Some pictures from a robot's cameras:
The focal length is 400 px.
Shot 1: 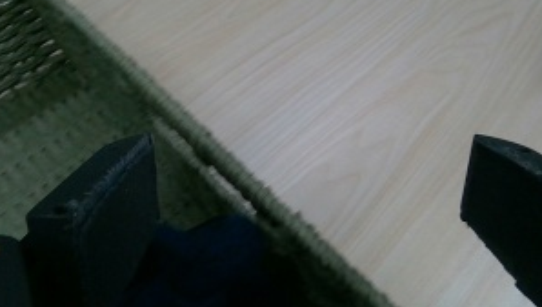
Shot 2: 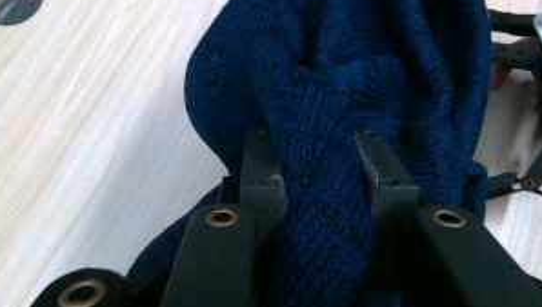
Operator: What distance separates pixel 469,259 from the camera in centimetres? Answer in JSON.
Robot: {"value_cm": 6.2}
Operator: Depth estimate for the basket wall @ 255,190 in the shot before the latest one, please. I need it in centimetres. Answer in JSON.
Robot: {"value_cm": 14.6}
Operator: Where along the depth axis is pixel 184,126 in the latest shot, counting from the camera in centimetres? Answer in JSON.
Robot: {"value_cm": 29.9}
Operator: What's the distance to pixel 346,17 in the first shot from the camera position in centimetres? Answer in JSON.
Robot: {"value_cm": 35.9}
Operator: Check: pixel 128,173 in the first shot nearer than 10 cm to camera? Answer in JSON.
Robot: {"value": true}
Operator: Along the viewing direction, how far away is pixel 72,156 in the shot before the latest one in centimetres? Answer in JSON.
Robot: {"value_cm": 27.9}
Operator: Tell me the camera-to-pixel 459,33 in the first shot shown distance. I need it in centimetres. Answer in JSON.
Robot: {"value_cm": 35.1}
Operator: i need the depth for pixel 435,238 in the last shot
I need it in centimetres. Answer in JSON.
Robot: {"value_cm": 6.8}
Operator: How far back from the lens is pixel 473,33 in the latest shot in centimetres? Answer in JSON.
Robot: {"value_cm": 13.0}
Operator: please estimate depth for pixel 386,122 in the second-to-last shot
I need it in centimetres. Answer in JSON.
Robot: {"value_cm": 30.2}
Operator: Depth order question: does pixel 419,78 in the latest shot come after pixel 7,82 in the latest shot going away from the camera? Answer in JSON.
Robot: {"value": false}
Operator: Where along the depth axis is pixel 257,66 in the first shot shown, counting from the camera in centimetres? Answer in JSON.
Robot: {"value_cm": 32.8}
